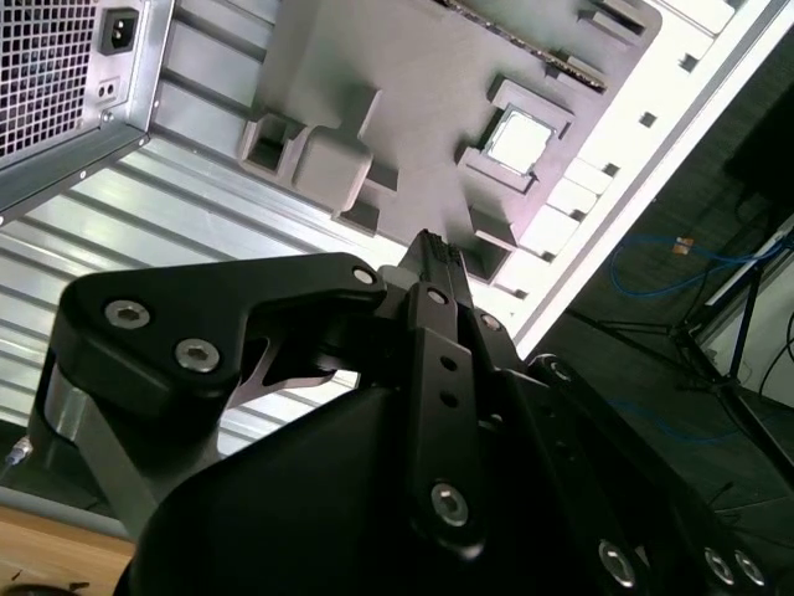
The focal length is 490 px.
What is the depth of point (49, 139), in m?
0.261
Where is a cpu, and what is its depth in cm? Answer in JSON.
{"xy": [519, 140], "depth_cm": 32.8}
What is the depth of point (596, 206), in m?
0.372
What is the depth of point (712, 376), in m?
1.101
